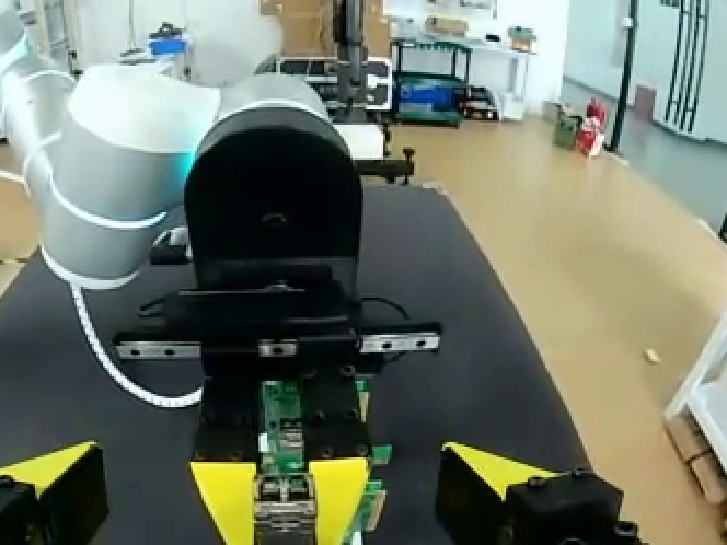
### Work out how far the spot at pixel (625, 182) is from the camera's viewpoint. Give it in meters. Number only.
3.08

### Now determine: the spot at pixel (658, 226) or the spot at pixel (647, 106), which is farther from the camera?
spot at pixel (647, 106)

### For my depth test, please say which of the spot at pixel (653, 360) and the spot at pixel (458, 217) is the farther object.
spot at pixel (653, 360)

